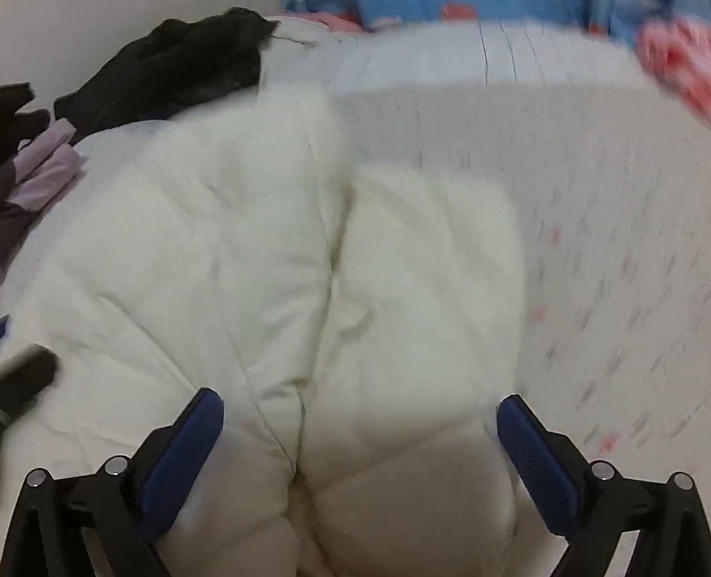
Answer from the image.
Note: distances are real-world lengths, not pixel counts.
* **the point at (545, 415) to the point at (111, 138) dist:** 76 cm
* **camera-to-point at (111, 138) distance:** 49 cm
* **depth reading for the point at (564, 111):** 35 cm
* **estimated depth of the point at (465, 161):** 31 cm
